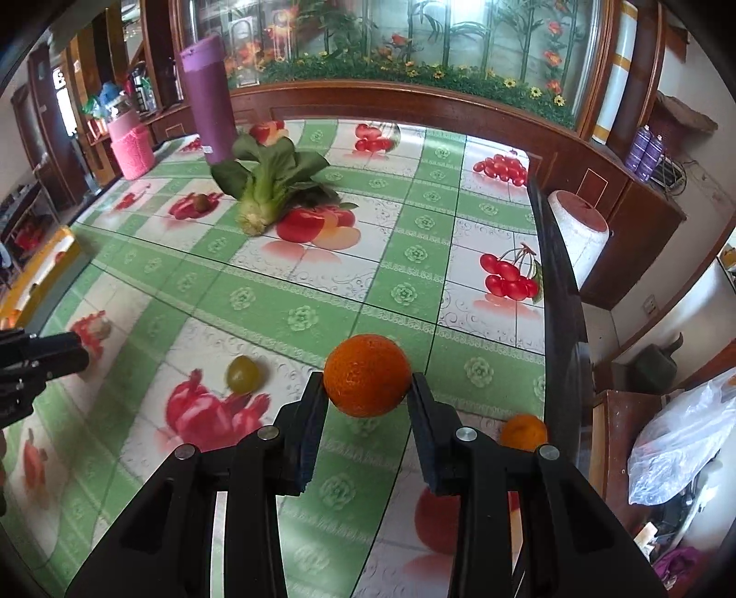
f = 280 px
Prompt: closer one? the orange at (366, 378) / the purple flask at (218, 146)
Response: The orange.

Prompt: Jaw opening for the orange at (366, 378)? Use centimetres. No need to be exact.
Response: About 3 centimeters.

